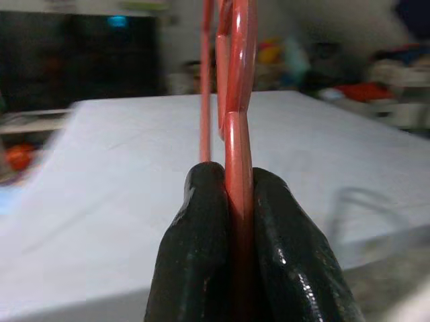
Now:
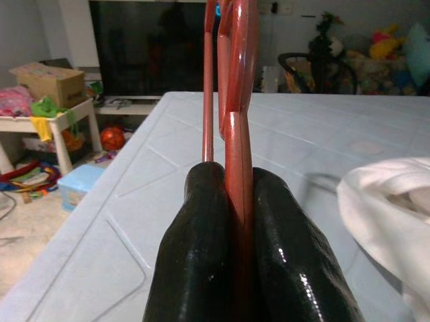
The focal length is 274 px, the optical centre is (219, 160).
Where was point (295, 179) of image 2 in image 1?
[194, 148]
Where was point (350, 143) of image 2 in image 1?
hidden
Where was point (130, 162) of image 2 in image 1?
[63, 152]
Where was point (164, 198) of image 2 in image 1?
[98, 169]
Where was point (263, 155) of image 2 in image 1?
[170, 137]
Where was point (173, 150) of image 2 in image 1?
[98, 141]
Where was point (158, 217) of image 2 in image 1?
[97, 180]
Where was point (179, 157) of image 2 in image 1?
[104, 145]
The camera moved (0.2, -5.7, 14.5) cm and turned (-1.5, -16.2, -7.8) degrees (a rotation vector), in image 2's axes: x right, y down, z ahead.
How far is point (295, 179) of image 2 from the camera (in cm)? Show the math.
Match in image 1: (194, 148)
Lens distortion: small
Corrected for the turn = (194, 148) rotated by (1.5, 16.2, 7.8) degrees = (274, 143)
Parallax in y = 143 - 179 = -36 px
Pixels from centre = 143 - 160 = -17 px
Depth = (focal length * move down - pixels from centre * move ahead) / parallax = (274 * (-5.7) - (-17) * 14.5) / (-36) = (-1561.8 - (-246.5)) / (-36) = -1315.3 / (-36) = 36.5 cm
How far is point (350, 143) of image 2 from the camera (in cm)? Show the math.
Match in image 1: hidden, so can't triangulate
Depth: about 47.8 cm
